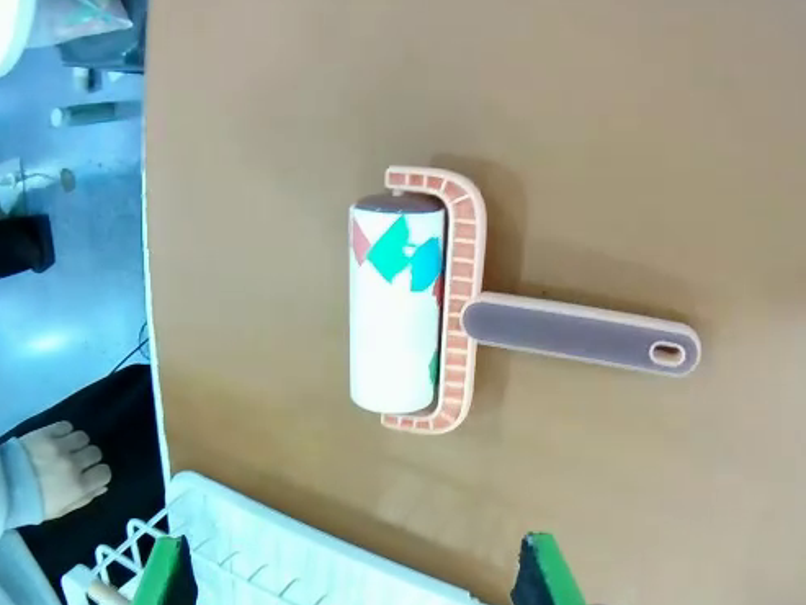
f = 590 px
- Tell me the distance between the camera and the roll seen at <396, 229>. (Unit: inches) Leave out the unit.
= 10.3
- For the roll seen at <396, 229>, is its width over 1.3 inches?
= Yes
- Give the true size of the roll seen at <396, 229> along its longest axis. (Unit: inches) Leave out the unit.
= 4.3
